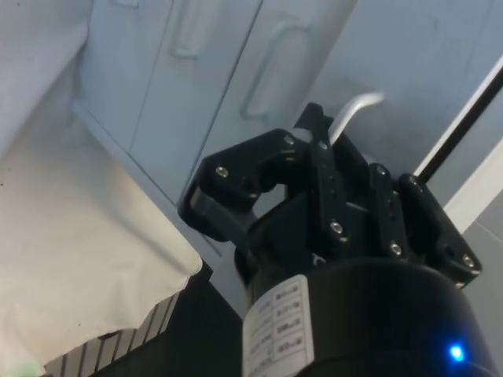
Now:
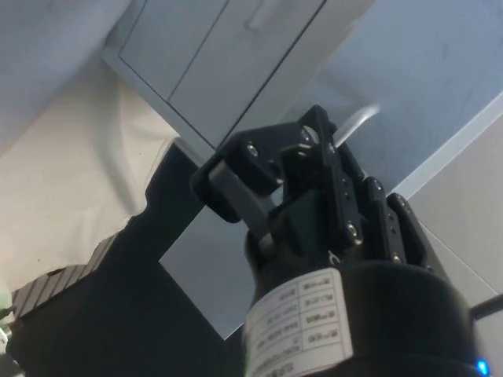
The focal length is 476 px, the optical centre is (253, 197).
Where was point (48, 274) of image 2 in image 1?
[99, 338]
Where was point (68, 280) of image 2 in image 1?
[131, 343]
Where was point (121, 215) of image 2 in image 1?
[173, 275]
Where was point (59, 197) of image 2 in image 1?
[78, 261]
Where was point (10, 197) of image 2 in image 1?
[10, 265]
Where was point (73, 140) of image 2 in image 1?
[70, 201]
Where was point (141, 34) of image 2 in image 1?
[100, 82]
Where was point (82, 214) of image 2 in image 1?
[118, 276]
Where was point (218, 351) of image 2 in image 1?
out of view
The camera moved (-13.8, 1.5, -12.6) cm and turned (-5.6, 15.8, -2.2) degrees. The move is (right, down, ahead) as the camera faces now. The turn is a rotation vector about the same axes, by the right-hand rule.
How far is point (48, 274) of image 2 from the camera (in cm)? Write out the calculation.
Same point in image 1: (99, 338)
Lens distortion: small
With the camera's turn undone = (99, 338) rotated by (5.6, -15.8, 2.2) degrees = (-64, 295)
Parallax in x = -64 - 48 = -112 px
Pixels from centre = -64 - 253 = -317 px
Depth = (focal length * move right - pixels from centre * move ahead) / parallax = (476 * (-13.8) - (-317) * (-12.6)) / (-112) = (-6568.8 - 3994.2) / (-112) = -10563 / (-112) = 94.3 cm
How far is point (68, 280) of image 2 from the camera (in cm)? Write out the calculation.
Same point in image 1: (131, 343)
Lens distortion: small
With the camera's turn undone = (131, 343) rotated by (5.6, -15.8, 2.2) degrees = (-24, 300)
Parallax in x = -24 - 68 = -92 px
Pixels from centre = -24 - 253 = -277 px
Depth = (focal length * move right - pixels from centre * move ahead) / parallax = (476 * (-13.8) - (-277) * (-12.6)) / (-92) = (-6568.8 - 3490.2) / (-92) = -10059 / (-92) = 109.3 cm
